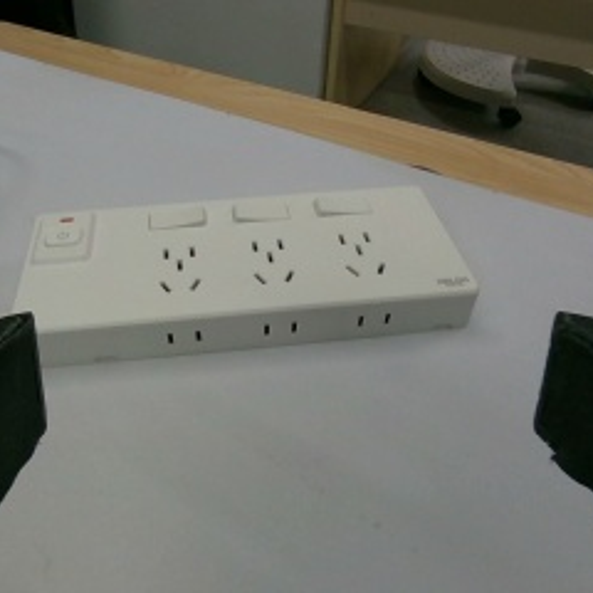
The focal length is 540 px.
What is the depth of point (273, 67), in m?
1.548
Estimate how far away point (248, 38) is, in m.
1.525
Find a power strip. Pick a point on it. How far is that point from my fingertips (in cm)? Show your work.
Where the fingertips would meet: pixel (283, 327), depth ≈ 11.2 cm
Power strip: pixel (270, 270), depth ≈ 25.4 cm
Forward = object depth - fingertip depth = 25.4 - 11.2 = 14.2 cm
Right of the fingertips ≈ 0.5 cm
Down from the fingertips ≈ -1.8 cm
Straight-line distance = √(forward² + right² + down²) = √(14.2² + 0.5² + (-1.8)²) = 14.3 cm
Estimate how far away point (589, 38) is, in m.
1.151
